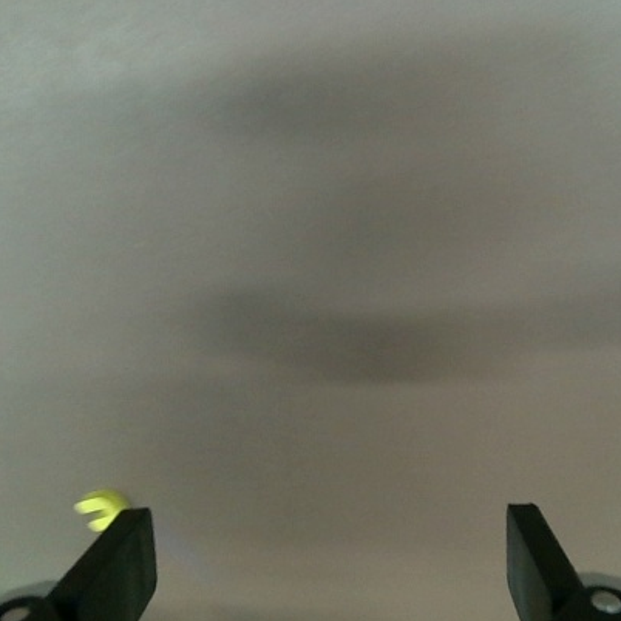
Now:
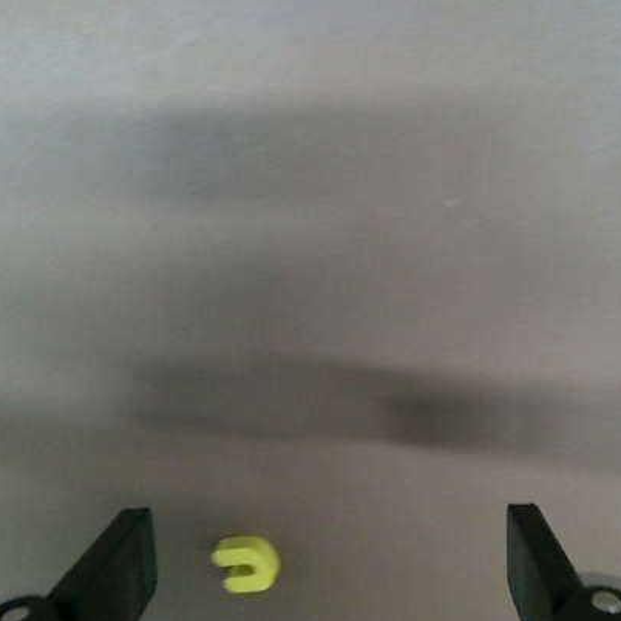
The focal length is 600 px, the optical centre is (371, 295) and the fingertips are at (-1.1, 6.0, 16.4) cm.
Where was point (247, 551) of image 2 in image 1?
[99, 499]
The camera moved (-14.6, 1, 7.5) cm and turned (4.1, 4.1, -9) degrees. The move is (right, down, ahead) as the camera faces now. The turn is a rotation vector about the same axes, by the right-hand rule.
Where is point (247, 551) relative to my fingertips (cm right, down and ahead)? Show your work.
Same point in image 1: (99, 499)
Lens distortion: small
Without the rotation = (99, 499) rotated by (-4.1, -4.1, 9) degrees = (3, 505)
Disparity in x = 3 - 247 = -244 px
Pixels from centre = 3 - 371 = -368 px
Depth = (focal length × move right - pixels from centre × move ahead) / disparity = (600 × (-14.6) - (-368) × 7.5) / (-244) = (-8760 - (-2760)) / (-244) = -6000 / (-244) = 24.6 cm
Right of the camera = (x - centre x) × depth / focal length = (247 - 371) × 24.6 / 600 = -5.1 cm
Down from the camera = (y - centre y) × depth / focal length = (551 - 295) × 24.6 / 600 = 10.5 cm
Offset = (right, down, depth) - fingertips = (-5.1, 10.5, 24.6) - (-1.1, 6.0, 16.4) = (-4.0, 4.5, 8.2) cm
If I closed now, would that point be between the fingertips? no
